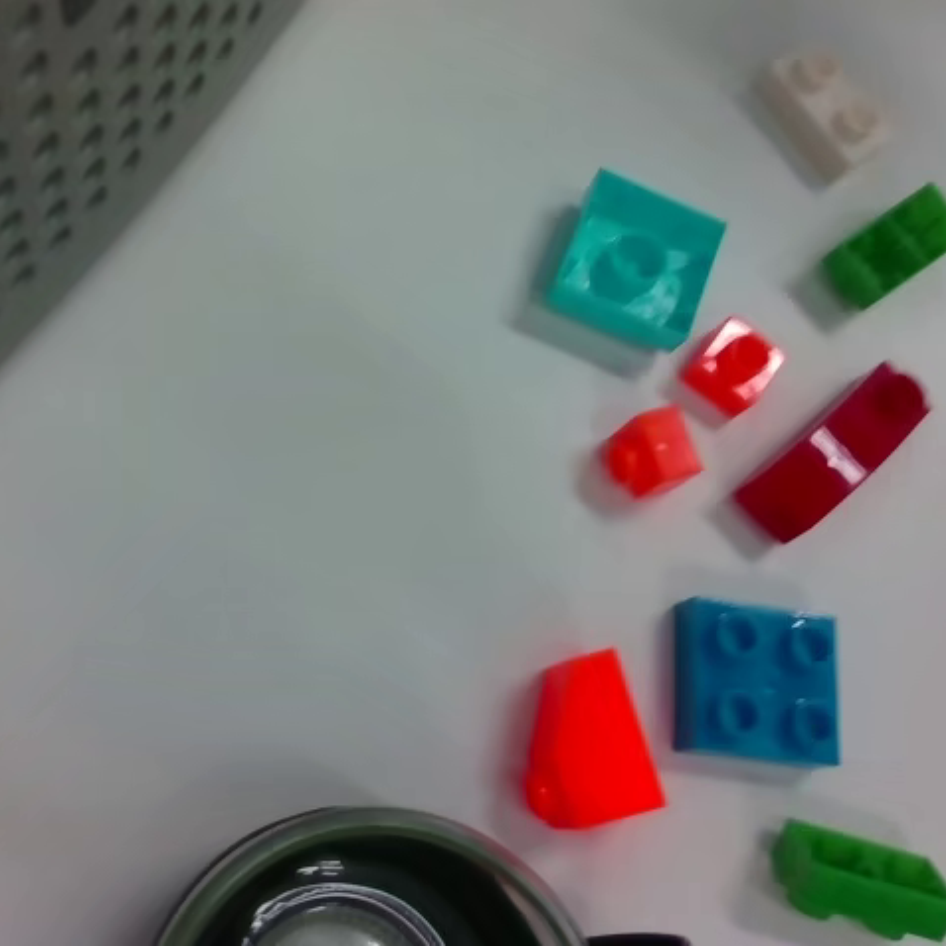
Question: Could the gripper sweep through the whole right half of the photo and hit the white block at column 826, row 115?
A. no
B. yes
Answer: B

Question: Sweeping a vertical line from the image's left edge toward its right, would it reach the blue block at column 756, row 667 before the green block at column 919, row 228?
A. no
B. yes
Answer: B

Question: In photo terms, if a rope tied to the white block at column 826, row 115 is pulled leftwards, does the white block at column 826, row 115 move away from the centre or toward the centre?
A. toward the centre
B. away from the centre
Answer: A

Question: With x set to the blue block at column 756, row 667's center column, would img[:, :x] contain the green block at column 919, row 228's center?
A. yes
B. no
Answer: B

